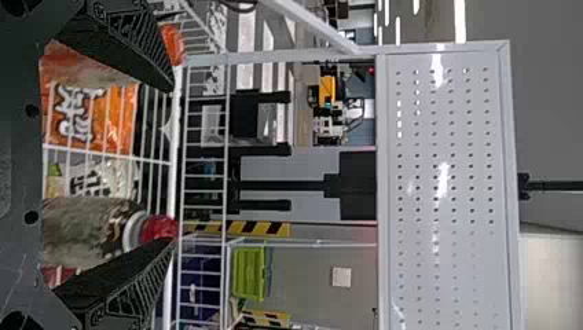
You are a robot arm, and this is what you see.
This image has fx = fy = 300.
Prompt: distance from camera to the spot at (425, 88)? Give it in inches.
Response: 17.5

Prompt: Depth of the spot at (477, 55) from the viewer? Give it in inches.
Response: 17.3

Prompt: Which one is less deep in the scene, the spot at (499, 81) or the spot at (564, 264)?
Response: spot at (499, 81)

